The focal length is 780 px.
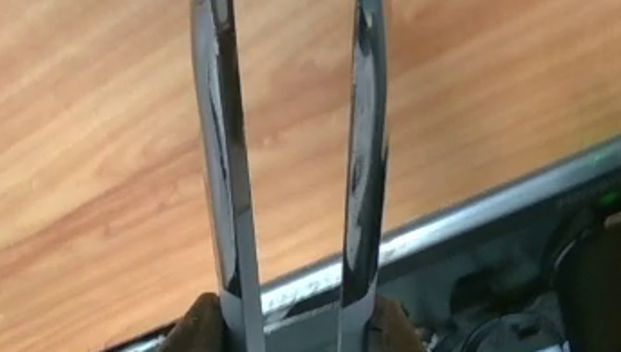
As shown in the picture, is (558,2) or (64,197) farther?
(64,197)

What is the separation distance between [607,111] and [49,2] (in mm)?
175

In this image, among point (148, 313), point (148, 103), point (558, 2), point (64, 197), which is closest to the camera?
point (558, 2)

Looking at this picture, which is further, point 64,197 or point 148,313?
point 148,313

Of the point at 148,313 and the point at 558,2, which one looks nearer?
the point at 558,2

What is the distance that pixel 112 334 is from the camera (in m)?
0.339

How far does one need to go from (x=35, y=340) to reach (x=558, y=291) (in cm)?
22.5

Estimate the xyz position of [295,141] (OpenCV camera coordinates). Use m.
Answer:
(-0.005, -0.011, 0.263)

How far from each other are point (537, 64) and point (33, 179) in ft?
0.583

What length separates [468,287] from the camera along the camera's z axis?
11.72 inches

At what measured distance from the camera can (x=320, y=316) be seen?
1.058ft

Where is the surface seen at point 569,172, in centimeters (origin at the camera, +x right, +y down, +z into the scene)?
(9.0, -0.1, 26.6)

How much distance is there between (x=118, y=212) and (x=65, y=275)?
0.046 metres

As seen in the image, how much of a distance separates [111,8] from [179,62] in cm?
2.6

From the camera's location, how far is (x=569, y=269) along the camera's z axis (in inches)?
10.33

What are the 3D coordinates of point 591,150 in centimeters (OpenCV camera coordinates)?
(9.4, -0.8, 25.9)

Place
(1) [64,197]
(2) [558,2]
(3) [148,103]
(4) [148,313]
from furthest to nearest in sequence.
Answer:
(4) [148,313], (1) [64,197], (3) [148,103], (2) [558,2]

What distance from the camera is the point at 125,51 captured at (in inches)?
9.61

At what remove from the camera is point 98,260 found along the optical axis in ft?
1.009

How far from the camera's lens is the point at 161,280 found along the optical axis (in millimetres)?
313

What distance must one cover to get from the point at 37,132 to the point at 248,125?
0.238 feet

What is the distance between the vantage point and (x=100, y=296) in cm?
32.2

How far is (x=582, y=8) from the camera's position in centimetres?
22.4
